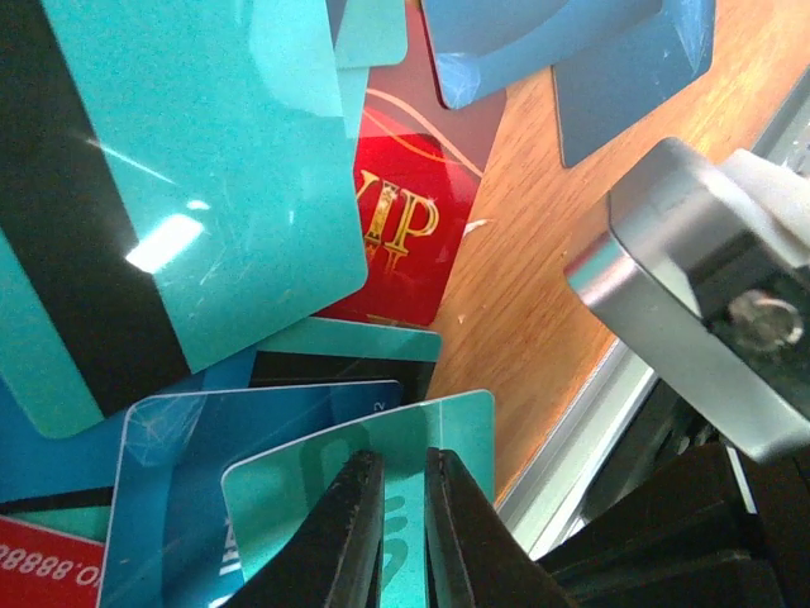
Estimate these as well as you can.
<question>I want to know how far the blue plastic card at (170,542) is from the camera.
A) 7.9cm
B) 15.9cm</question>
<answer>A</answer>
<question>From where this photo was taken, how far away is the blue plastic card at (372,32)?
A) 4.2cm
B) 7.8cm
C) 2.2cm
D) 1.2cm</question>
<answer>B</answer>
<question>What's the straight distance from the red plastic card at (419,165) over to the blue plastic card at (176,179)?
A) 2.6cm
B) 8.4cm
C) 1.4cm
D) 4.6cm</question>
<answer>D</answer>
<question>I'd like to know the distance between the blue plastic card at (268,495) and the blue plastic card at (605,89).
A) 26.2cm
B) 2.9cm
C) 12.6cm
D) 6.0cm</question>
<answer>C</answer>
